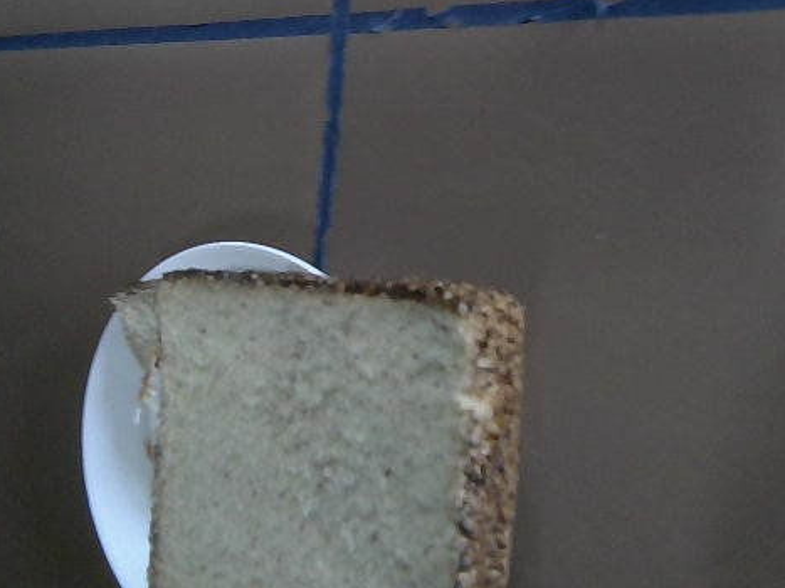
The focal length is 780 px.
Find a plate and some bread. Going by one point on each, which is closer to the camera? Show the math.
Plate: at (116, 461), depth ≈ 41.6 cm
Bread: at (337, 486), depth ≈ 14.6 cm
Compare the depths: 14.6 < 41.6
Closer to the camera: bread
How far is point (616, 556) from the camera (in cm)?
30.3
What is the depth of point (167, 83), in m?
0.441
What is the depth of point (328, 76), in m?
0.385
